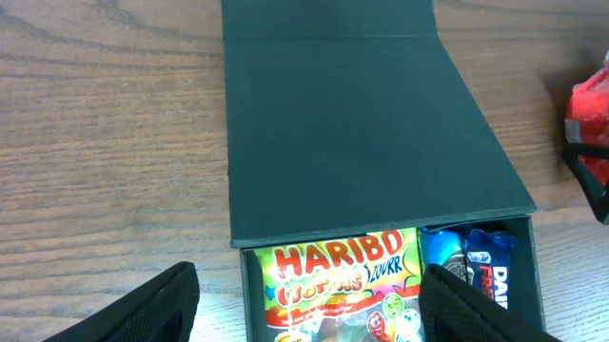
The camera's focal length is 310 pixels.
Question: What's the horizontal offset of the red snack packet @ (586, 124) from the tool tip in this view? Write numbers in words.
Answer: right twenty-five centimetres

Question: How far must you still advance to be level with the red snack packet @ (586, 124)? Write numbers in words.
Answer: twenty centimetres

